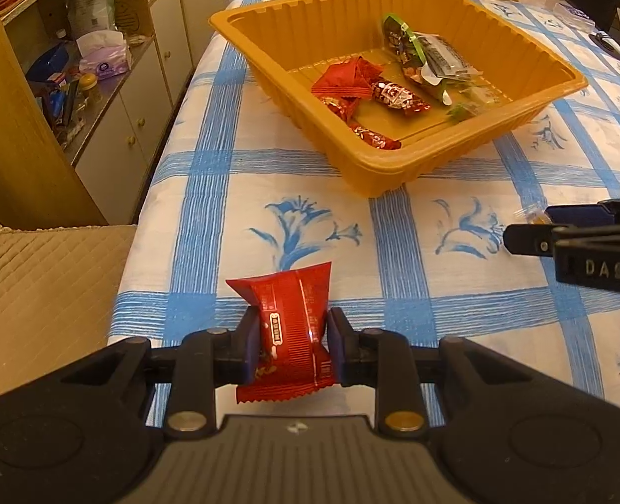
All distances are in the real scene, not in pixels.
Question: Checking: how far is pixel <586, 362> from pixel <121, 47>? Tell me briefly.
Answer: ~107.5 cm

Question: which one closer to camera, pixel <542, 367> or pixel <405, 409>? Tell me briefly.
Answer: Pixel <405, 409> sits closer.

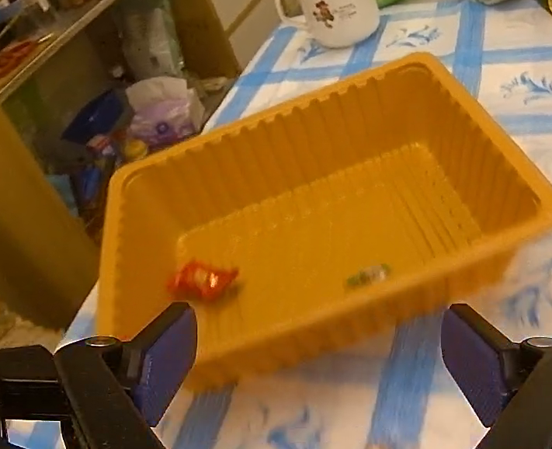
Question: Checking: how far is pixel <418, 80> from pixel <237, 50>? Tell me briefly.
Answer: ~96.7 cm

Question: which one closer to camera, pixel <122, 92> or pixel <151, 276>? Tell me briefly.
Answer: Pixel <151, 276> sits closer.

